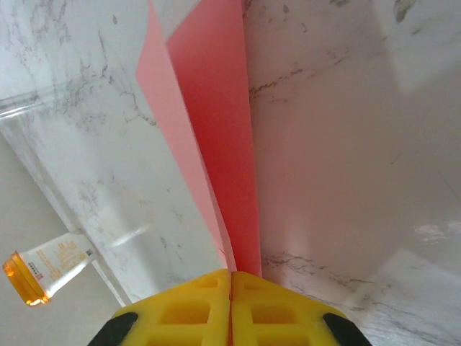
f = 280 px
the paper at 217,138 depth along approach from the fingertips - 4.5 centimetres
Aim at the paper at 217,138 image vertical direction - up
the paper at 217,138 left/right from fingers - left 0.7 centimetres
